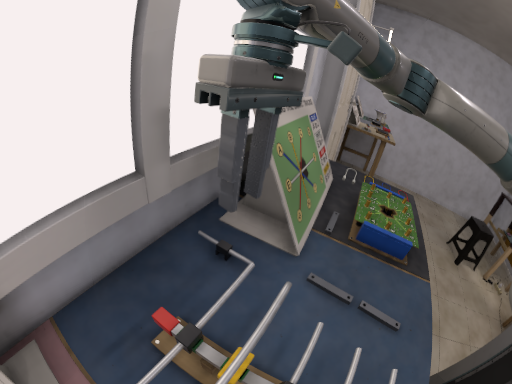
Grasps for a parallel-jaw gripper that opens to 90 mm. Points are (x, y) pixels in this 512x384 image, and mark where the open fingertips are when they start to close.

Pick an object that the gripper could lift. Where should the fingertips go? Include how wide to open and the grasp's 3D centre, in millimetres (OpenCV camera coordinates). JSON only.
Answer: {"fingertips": [[375, 324], [381, 309]], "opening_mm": 40, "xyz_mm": [226, 230, 314]}

